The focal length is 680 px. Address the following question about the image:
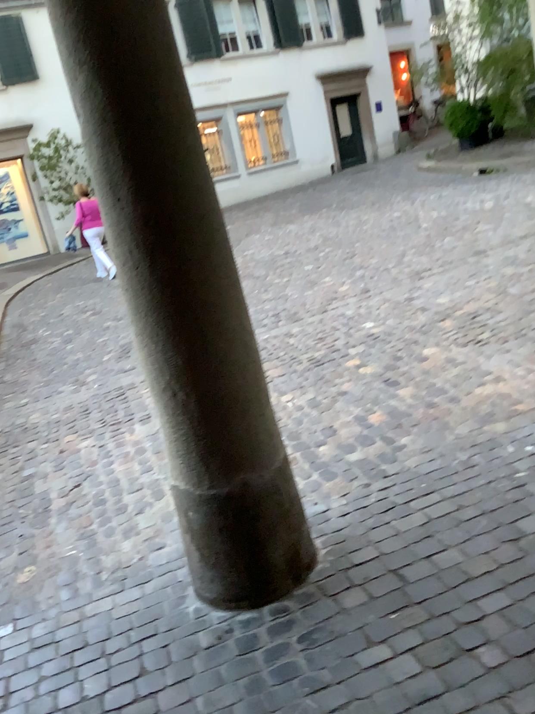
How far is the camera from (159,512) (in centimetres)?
315

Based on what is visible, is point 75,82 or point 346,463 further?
point 346,463

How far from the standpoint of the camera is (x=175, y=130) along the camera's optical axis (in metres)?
1.96

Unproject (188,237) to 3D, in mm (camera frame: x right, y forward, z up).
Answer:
(-232, 1991, 351)

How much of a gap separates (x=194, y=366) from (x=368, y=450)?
4.38ft

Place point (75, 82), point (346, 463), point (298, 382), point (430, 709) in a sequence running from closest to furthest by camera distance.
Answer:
1. point (430, 709)
2. point (75, 82)
3. point (346, 463)
4. point (298, 382)

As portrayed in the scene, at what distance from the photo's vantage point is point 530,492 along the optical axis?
2513mm

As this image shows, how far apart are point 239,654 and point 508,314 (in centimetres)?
313

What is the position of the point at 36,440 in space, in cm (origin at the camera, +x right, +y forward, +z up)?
(-152, 453, -55)

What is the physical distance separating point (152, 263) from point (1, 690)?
1.42 m

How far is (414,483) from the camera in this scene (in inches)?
109

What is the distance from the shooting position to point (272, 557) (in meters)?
2.28

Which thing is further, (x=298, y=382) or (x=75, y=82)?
(x=298, y=382)

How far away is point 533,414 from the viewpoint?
3.11 meters

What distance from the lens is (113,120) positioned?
190 cm

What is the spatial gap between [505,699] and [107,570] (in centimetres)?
161

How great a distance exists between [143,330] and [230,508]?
2.08ft

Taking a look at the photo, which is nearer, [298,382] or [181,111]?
[181,111]

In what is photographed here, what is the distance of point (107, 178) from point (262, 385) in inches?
31.4

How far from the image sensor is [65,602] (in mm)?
2590

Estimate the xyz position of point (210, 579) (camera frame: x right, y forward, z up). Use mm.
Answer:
(-189, 2314, -742)

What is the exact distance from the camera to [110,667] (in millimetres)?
2155

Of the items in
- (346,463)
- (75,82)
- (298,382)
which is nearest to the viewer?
(75,82)
